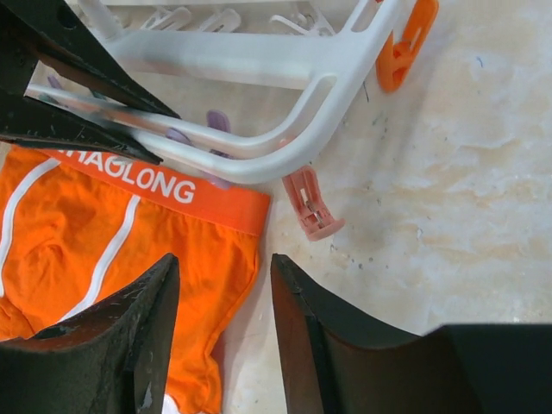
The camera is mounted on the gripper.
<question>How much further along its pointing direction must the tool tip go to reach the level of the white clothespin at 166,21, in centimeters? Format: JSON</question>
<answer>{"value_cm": 26}</answer>
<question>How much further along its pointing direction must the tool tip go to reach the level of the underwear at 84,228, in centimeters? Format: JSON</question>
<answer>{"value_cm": 11}</answer>
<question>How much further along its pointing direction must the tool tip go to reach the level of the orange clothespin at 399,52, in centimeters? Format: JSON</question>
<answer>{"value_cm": 12}</answer>
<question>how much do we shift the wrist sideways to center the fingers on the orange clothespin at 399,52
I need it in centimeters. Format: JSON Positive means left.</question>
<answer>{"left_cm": -9}</answer>
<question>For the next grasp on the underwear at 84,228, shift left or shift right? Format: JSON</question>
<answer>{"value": "left"}</answer>
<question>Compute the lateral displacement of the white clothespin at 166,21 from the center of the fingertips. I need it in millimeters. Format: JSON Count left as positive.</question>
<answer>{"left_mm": 56}</answer>
